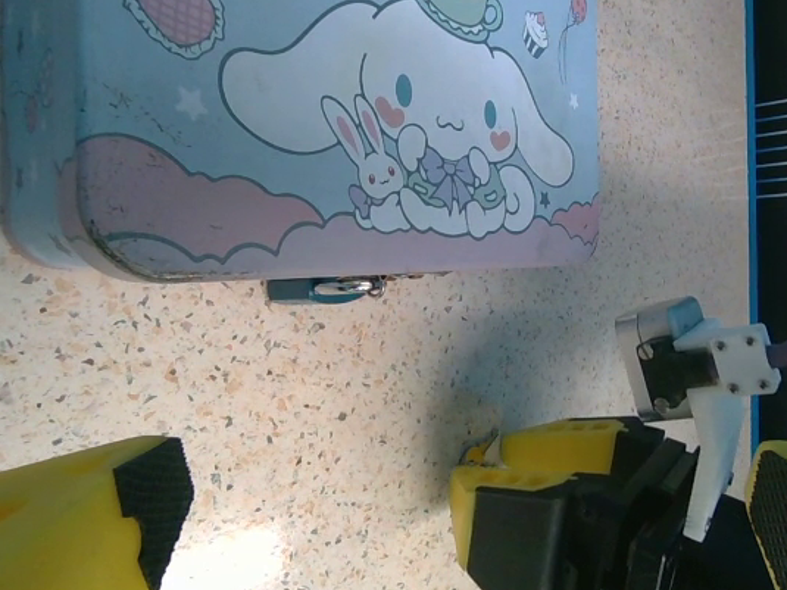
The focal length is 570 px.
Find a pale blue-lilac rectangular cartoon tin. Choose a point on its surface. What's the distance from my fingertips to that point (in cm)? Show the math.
Where the fingertips would meet: at (463, 468), depth ≈ 9.3 cm
Pale blue-lilac rectangular cartoon tin: at (255, 90), depth ≈ 11.5 cm
Ahead = object depth − fingertip depth = 11.5 − 9.3 = 2.2 cm
Right of the fingertips ≈ -4.2 cm
Down from the fingertips ≈ -6.8 cm
Distance = √(ahead² + right² + down²) = √(2.2² + (-4.2)² + (-6.8)²) = 8.3 cm
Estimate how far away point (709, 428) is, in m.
0.199
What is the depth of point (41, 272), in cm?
14.9
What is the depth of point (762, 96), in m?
0.690
